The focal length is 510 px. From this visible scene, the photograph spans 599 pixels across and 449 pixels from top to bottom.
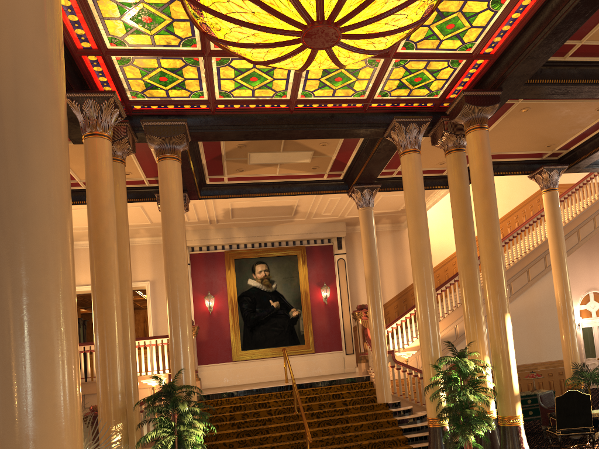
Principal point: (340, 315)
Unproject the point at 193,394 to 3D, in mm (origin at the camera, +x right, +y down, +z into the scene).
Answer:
(-2152, 1190, 7572)

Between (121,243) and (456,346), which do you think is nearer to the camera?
(121,243)

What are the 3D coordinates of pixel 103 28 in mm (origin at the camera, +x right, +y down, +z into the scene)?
(-2818, -3363, 5962)

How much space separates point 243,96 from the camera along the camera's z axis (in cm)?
778

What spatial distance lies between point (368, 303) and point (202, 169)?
4.58 m

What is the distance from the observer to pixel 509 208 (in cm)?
1810

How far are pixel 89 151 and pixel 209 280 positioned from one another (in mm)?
8989

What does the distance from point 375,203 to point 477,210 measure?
695 centimetres

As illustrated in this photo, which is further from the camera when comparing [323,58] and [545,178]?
[545,178]

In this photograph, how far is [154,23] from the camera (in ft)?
19.6

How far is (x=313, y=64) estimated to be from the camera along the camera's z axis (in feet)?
20.8

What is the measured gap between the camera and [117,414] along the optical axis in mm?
6544

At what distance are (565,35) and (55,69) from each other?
6.52 metres

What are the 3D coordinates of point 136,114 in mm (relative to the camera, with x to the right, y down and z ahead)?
(-3200, -3115, 7885)

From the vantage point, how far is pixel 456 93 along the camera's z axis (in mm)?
8420

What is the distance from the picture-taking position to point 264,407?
11.3 m

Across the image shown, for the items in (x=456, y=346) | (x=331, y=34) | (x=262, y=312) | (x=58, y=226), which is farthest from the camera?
(x=262, y=312)

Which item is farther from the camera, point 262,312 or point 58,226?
point 262,312

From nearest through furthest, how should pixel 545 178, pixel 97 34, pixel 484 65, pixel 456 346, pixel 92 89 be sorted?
1. pixel 97 34
2. pixel 92 89
3. pixel 484 65
4. pixel 545 178
5. pixel 456 346

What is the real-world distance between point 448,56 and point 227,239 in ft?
32.0

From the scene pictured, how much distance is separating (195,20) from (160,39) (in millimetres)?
648

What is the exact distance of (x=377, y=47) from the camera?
6.21 m

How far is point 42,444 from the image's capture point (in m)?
2.03
